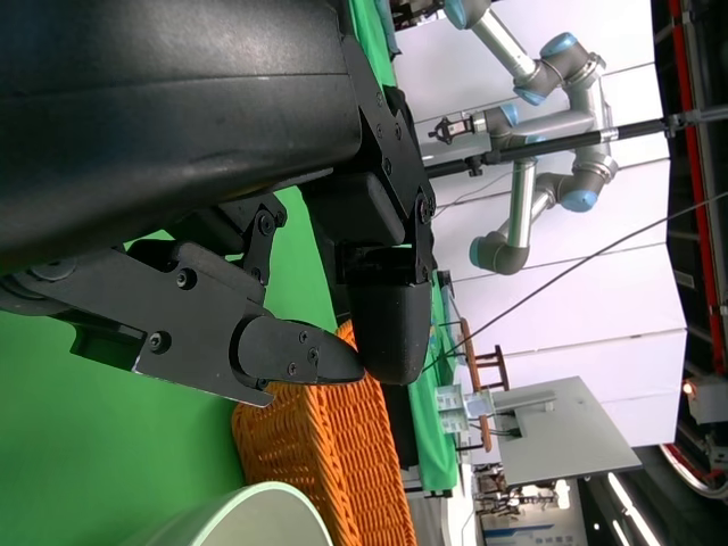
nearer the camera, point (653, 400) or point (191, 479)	point (191, 479)
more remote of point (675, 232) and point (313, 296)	point (675, 232)
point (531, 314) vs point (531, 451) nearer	point (531, 451)
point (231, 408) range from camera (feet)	1.2
